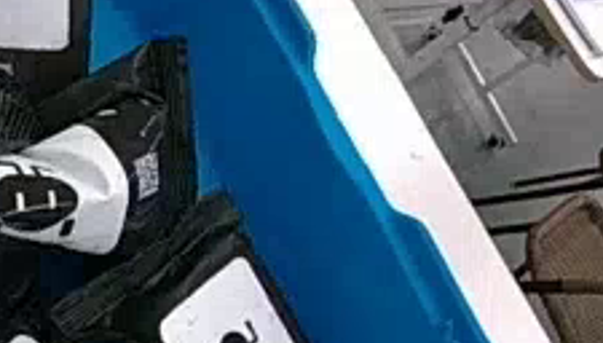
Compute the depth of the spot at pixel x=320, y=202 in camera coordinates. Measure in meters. I'd estimate 0.254 m.
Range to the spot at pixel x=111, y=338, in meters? Depth: 0.188 m.
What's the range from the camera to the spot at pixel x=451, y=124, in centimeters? Close to 209.5 cm.
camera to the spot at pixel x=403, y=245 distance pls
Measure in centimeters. Its depth is about 24.4 cm.
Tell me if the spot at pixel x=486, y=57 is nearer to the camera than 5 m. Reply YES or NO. YES
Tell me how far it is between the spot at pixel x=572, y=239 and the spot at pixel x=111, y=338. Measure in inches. Around 49.5 in, point to point.
